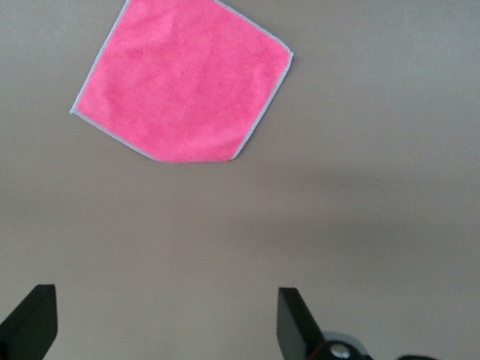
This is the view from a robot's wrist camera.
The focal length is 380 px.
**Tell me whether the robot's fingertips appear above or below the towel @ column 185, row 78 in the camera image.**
below

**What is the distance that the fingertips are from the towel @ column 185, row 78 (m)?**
0.407

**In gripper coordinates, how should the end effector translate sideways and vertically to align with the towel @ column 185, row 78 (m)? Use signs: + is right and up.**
[0.001, 0.129]

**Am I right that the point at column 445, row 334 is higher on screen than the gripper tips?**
no

